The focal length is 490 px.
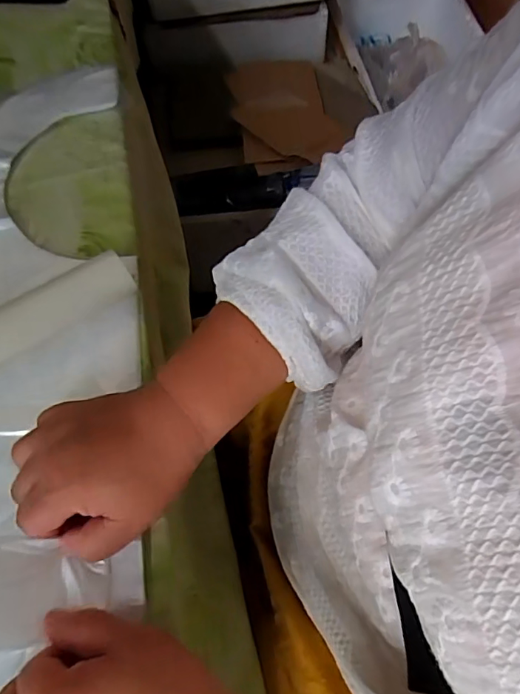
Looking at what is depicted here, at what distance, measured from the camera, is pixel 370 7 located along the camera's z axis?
1337 mm

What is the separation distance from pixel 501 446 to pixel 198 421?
187 millimetres

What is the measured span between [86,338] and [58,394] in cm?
4.9

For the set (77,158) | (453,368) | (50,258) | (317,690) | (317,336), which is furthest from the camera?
(77,158)

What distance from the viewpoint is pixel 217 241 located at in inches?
38.24

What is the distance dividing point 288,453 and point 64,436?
19.2 cm

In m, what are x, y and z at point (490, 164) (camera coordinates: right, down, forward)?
(0.101, -0.080, 0.207)

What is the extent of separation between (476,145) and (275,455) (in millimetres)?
327

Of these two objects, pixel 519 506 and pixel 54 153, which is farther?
pixel 54 153

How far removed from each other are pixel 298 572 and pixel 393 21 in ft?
4.94

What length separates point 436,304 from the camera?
22.0 cm

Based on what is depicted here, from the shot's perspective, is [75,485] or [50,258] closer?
[75,485]

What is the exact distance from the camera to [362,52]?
1.23 meters

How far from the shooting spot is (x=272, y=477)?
46.3cm

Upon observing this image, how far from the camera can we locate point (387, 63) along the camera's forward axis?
1.24 meters

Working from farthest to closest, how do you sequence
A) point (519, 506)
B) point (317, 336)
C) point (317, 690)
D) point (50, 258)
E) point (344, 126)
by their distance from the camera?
point (344, 126) > point (50, 258) > point (317, 690) > point (317, 336) > point (519, 506)

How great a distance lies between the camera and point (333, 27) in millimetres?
1147

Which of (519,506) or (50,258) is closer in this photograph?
(519,506)

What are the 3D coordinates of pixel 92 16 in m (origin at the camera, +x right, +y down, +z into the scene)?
(-0.192, -0.380, 0.570)

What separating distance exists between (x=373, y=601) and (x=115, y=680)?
0.483ft

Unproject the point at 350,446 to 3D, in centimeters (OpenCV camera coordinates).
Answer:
(5.7, 6.1, 30.3)

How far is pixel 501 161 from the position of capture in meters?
0.20

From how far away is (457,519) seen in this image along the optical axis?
20.1 cm
